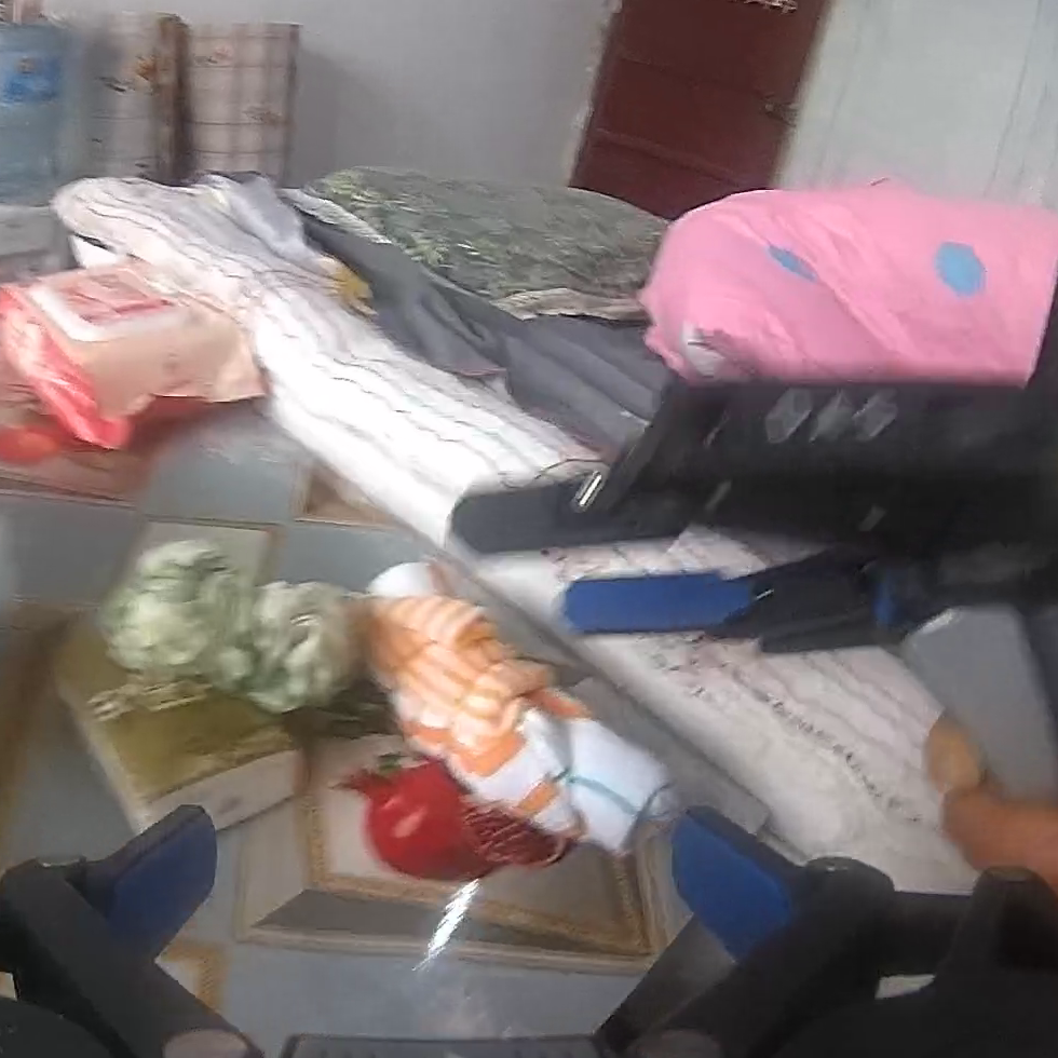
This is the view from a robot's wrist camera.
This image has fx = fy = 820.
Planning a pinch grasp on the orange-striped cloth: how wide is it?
about 4.4 centimetres
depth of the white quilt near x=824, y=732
about 27.7 centimetres
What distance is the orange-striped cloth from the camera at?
about 24.4 centimetres
